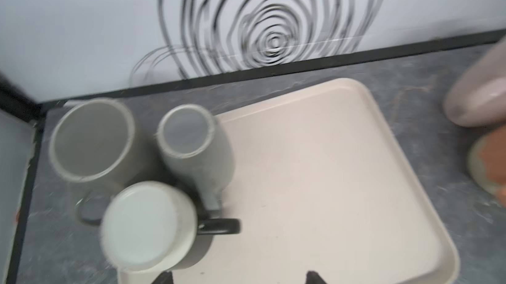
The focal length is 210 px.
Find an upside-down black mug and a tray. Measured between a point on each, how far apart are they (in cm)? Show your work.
Upside-down black mug: at (151, 224), depth ≈ 16.8 cm
Tray: at (329, 183), depth ≈ 27.2 cm
Offset across the image ≈ 19.2 cm
Depth offset = 27.2 − 16.8 = 10.4 cm
Distance = √(offset across the image² + depth offset²) = √(19.2² + 10.4²) = 21.8 cm
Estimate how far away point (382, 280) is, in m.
0.24
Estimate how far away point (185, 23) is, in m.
0.29
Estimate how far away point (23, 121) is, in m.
0.36
